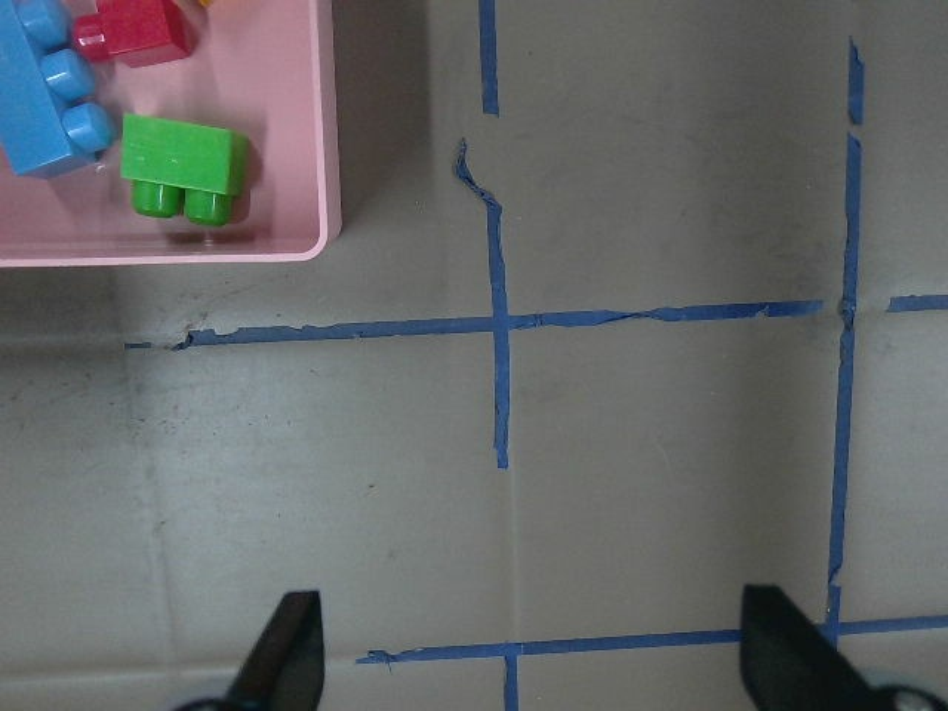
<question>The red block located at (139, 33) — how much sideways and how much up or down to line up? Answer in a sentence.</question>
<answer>The sideways and vertical offset from the gripper's axis to the red block located at (139, 33) is 0.209 meters to the left and 0.217 meters up.</answer>
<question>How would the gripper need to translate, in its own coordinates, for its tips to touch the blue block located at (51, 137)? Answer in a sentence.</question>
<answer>To bring the fingertips to the blue block located at (51, 137), the gripper must move 0.263 meters to the left, 0.158 meters up and 0.260 meters forward.</answer>
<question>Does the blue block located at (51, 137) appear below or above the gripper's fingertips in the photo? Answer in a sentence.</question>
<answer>In the photo, the blue block located at (51, 137) is above the gripper's fingertips.</answer>
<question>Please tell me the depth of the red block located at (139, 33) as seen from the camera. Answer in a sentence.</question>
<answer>The red block located at (139, 33) lies at roughly 0.399 meters from the camera.</answer>
